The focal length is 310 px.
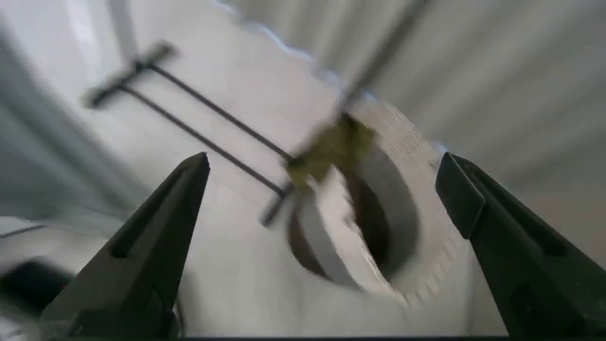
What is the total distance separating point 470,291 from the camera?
4.012 ft

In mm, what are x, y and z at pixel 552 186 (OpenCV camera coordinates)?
(1011, 67, 1201)

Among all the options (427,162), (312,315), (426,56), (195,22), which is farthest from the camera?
(195,22)

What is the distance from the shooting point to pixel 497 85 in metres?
1.117

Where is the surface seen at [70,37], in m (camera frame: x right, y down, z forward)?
(-0.863, -0.498, 1.144)

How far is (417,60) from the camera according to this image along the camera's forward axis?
1.222 metres

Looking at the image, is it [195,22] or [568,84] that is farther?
[195,22]

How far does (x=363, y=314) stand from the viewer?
41.49 inches

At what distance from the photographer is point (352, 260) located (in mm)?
726

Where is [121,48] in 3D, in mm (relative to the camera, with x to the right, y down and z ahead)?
(-696, -473, 1190)

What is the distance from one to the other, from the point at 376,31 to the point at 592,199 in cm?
96.8

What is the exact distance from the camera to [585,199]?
105.6 cm

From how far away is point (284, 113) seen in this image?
1.313m

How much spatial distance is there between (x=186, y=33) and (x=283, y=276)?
1.085 m

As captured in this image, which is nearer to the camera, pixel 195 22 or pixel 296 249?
pixel 296 249

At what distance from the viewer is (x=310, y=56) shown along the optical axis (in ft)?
4.814

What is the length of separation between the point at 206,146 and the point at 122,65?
457 millimetres

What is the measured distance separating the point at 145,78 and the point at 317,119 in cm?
70.7

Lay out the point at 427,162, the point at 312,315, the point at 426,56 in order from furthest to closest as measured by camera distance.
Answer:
the point at 426,56 → the point at 312,315 → the point at 427,162

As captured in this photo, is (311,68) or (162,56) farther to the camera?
(311,68)

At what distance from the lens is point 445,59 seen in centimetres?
116.6

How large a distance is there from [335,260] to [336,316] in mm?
326

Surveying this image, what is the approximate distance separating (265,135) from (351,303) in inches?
27.65
